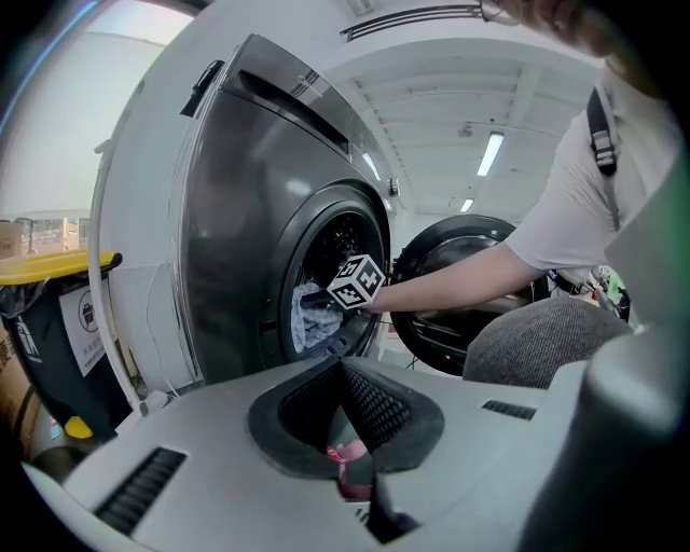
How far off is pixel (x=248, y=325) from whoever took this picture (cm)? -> Close to 14.9 cm.
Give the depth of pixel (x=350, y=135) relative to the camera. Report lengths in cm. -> Roughly 22.7 cm.
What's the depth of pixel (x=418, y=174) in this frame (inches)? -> Roughly 123.5 in from the viewpoint.
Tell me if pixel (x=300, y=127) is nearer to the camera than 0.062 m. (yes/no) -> no
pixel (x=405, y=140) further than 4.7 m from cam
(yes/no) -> no
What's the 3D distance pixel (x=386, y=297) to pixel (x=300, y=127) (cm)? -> I get 32.4 cm.
